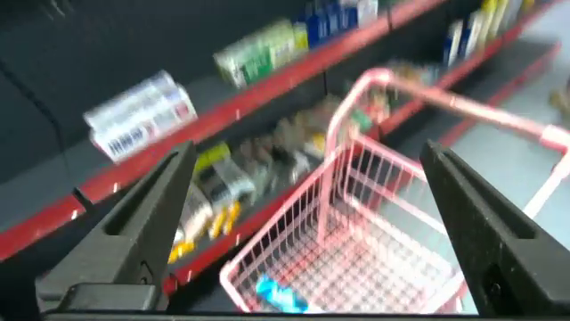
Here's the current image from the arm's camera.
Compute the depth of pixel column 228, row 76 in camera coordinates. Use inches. 28.3
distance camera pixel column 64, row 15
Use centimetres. 69.4
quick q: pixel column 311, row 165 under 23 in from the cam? No
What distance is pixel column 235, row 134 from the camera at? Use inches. 44.1
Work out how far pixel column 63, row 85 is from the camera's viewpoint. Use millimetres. 756
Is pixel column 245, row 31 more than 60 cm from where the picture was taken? Yes
